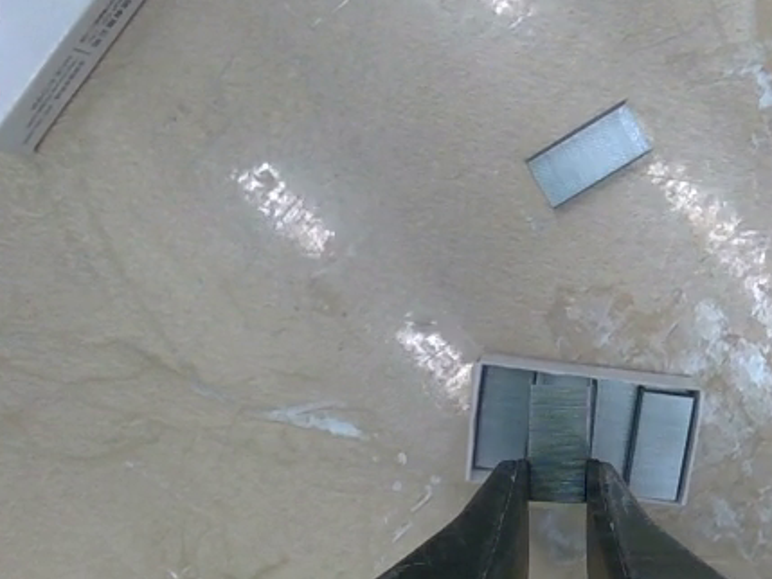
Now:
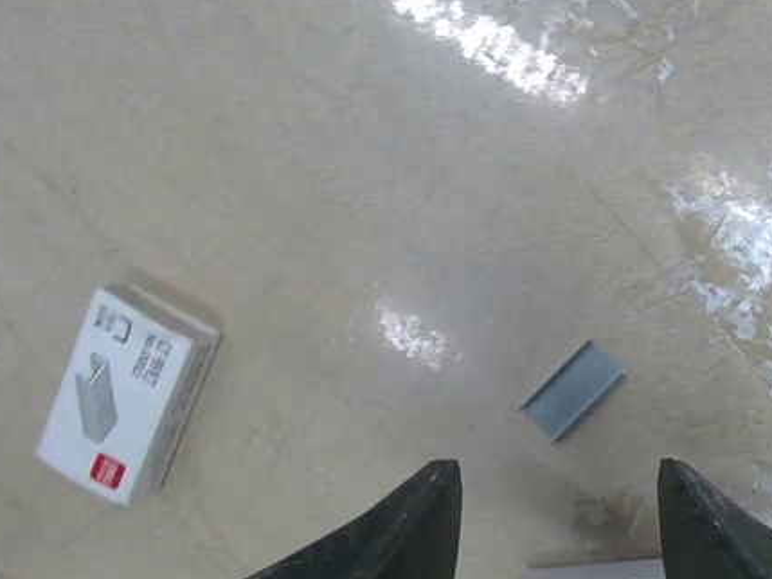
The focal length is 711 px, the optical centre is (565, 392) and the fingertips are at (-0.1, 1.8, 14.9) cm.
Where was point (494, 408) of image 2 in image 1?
[495, 154]
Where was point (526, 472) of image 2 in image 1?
[512, 239]
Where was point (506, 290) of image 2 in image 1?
[547, 16]
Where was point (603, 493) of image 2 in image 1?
[591, 284]
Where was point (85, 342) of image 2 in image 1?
out of view
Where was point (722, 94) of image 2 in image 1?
out of view
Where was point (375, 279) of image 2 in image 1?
out of view
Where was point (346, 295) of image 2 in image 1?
out of view
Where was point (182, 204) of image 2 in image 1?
out of view
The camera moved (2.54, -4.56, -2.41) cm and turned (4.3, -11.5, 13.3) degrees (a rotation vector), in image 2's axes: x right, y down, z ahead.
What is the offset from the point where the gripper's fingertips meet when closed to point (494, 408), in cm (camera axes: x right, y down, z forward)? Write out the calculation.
In image 1: (495, 154)
Lens distortion: small
Corrected for the turn = (495, 154) rotated by (-4.3, 11.5, -13.3) degrees = (591, 218)
Parallax in y = 218 - 408 = -190 px
Pixels from centre = 218 - 392 = -174 px
Depth = (focal length · move down - pixels from centre · move ahead) / parallax = (711 · (-4.56) - (-174) · (-2.41)) / (-190) = (-3242.16 - 419.34) / (-190) = -3661.5 / (-190) = 19.3 cm
Right of the camera = (x - centre x) · depth / focal length = (494 - 565) · 19.3 / 711 = -1.9 cm
Down from the camera = (y - centre y) · depth / focal length = (408 - 392) · 19.3 / 711 = 0.4 cm
Offset = (right, down, depth) - fingertips = (-1.9, 0.4, 19.3) - (-0.1, 1.8, 14.9) = (-1.8, -1.4, 4.4) cm
Is that point where the fingertips would close? no
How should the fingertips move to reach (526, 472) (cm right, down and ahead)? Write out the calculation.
In image 1: (512, 239)
Lens distortion: small
Corrected for the turn = (512, 239) rotated by (-4.3, 11.5, -13.3) degrees = (626, 293)
Parallax in y = 293 - 472 = -179 px
Pixels from centre = 293 - 392 = -99 px
Depth = (focal length · move down - pixels from centre · move ahead) / parallax = (711 · (-4.56) - (-99) · (-2.41)) / (-179) = (-3242.16 - 238.59) / (-179) = -3480.75 / (-179) = 19.4 cm
Right of the camera = (x - centre x) · depth / focal length = (526 - 565) · 19.4 / 711 = -1.1 cm
Down from the camera = (y - centre y) · depth / focal length = (472 - 392) · 19.4 / 711 = 2.2 cm
Offset = (right, down, depth) - fingertips = (-1.1, 2.2, 19.4) - (-0.1, 1.8, 14.9) = (-1.0, 0.4, 4.5) cm
Is that point where the fingertips would close? no
